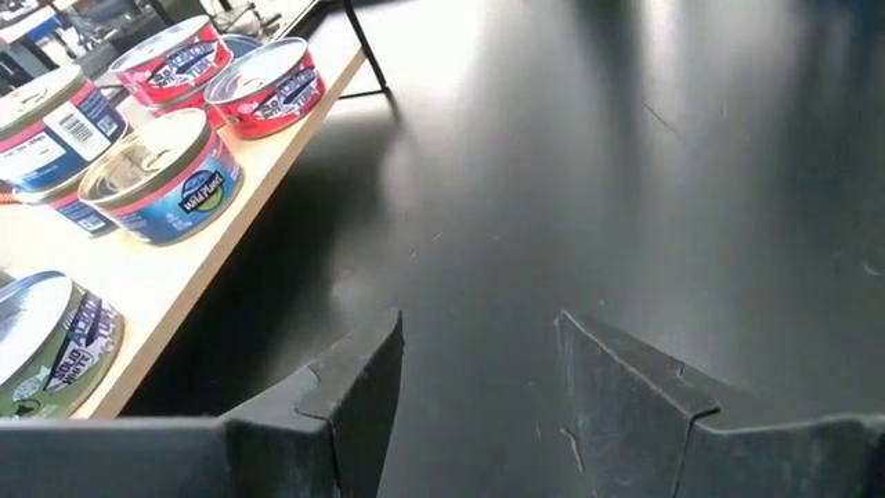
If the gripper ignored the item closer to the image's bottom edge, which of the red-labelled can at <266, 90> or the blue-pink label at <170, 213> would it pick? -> The red-labelled can
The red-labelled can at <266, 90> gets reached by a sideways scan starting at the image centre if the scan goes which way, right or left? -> Left
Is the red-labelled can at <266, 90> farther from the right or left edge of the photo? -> Right
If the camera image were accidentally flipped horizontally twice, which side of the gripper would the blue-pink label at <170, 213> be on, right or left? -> Left
